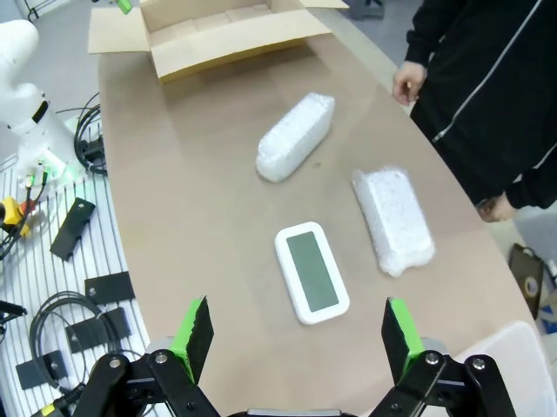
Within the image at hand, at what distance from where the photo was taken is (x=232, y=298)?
446 millimetres

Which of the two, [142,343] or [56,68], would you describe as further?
[56,68]

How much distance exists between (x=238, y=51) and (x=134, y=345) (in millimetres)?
585

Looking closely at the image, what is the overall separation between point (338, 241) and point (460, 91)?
1.306 feet

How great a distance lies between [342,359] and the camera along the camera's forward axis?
0.412 meters

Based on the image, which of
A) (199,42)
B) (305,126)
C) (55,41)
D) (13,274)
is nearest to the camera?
(305,126)

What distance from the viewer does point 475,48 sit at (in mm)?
451

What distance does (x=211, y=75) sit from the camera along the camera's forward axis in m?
0.641

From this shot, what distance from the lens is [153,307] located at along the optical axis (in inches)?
17.15

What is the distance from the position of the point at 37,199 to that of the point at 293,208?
63.5 cm

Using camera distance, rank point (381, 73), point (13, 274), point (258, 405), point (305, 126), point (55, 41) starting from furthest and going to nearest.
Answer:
point (55, 41) > point (381, 73) > point (13, 274) > point (305, 126) > point (258, 405)

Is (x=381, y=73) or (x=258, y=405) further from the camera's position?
(x=381, y=73)

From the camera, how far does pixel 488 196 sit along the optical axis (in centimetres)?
63.8

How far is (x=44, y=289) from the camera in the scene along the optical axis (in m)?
0.571

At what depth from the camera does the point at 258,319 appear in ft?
1.425

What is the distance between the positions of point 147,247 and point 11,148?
1611 millimetres

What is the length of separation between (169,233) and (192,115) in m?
0.250

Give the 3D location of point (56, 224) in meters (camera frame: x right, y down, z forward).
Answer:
(-0.542, 0.022, 0.638)

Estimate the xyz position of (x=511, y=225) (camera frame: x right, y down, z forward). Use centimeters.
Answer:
(135.2, 5.7, 149.0)

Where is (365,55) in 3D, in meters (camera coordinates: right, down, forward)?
(0.623, -1.158, 2.023)

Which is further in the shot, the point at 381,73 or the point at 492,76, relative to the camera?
the point at 381,73

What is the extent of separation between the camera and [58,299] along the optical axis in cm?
55.4

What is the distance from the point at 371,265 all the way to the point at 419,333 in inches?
5.23
